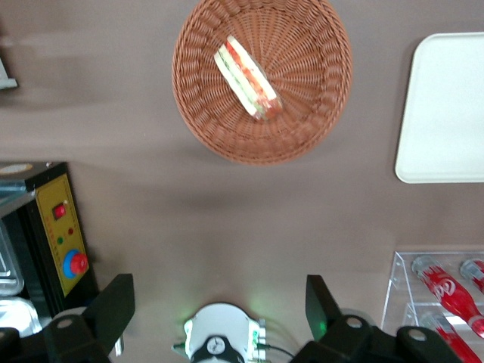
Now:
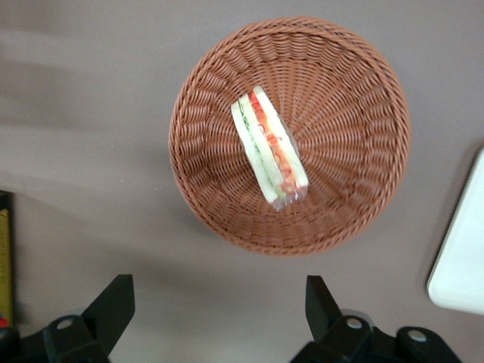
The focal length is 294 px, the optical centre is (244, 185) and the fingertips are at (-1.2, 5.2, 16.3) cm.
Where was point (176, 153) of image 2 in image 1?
[181, 100]
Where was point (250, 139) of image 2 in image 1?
[231, 75]
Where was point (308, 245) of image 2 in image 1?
[293, 151]
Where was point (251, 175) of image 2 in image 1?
[240, 107]
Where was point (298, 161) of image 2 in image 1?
[267, 83]
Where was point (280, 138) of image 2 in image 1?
[252, 70]
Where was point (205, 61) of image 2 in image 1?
[187, 24]
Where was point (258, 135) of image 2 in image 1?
[236, 71]
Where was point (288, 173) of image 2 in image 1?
[261, 92]
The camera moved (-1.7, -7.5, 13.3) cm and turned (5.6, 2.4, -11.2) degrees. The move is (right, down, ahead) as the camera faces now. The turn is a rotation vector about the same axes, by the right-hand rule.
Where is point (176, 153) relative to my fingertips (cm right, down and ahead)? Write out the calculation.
Same point in image 1: (181, 100)
Lens distortion: small
With the camera's turn undone = (181, 100) rotated by (-5.6, -2.4, 11.2) degrees = (185, 118)
Shift in y = 118 - 153 = -35 px
Pixels from centre = 118 - 185 = -67 px
Depth = (focal length * move down - pixels from centre * move ahead) / shift = (294 * (-7.5) - (-67) * 13.3) / (-35) = (-2205 - (-891.1)) / (-35) = -1313.9 / (-35) = 37.5 cm
Right of the camera = (x - centre x) * depth / focal length = (176 - 244) * 37.5 / 294 = -8.7 cm
Down from the camera = (y - centre y) * depth / focal length = (153 - 185) * 37.5 / 294 = -4.1 cm
Offset = (right, down, depth) - fingertips = (-8.7, -4.1, 37.5) - (-1.2, 5.2, 16.3) = (-7.5, -9.3, 21.2) cm
Is that point where the fingertips would close? no
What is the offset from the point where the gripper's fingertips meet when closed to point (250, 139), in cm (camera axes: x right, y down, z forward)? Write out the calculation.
Same point in image 1: (231, 75)
Lens distortion: small
With the camera's turn undone = (231, 75) rotated by (-5.6, -2.4, 11.2) degrees = (238, 105)
Shift in y = 105 - 139 = -34 px
Pixels from centre = 105 - 185 = -80 px
Depth = (focal length * move down - pixels from centre * move ahead) / shift = (294 * (-7.5) - (-80) * 13.3) / (-34) = (-2205 - (-1064)) / (-34) = -1141 / (-34) = 33.6 cm
Right of the camera = (x - centre x) * depth / focal length = (250 - 244) * 33.6 / 294 = 0.7 cm
Down from the camera = (y - centre y) * depth / focal length = (139 - 185) * 33.6 / 294 = -5.3 cm
Offset = (right, down, depth) - fingertips = (0.7, -5.3, 33.6) - (-1.2, 5.2, 16.3) = (1.9, -10.5, 17.3) cm
Is that point where the fingertips would close? no
